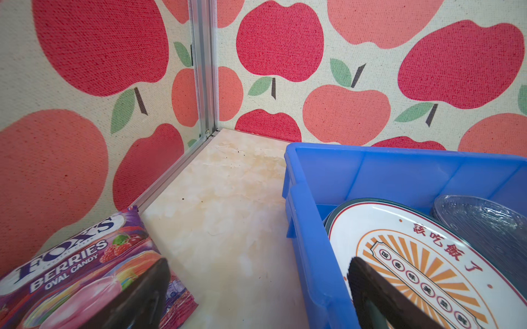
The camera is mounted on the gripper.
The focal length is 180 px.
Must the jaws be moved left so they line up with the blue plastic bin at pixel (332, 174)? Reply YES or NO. NO
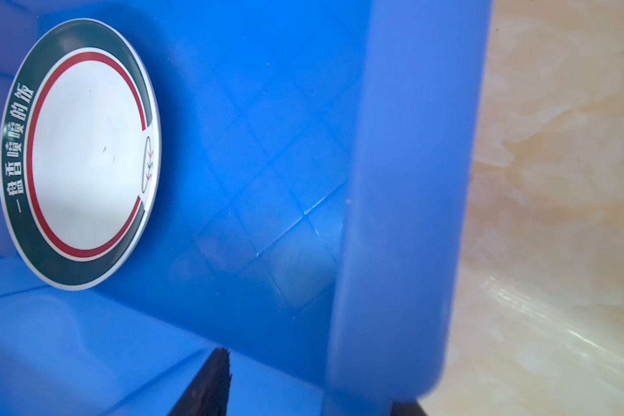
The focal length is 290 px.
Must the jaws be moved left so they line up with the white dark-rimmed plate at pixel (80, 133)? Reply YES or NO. YES
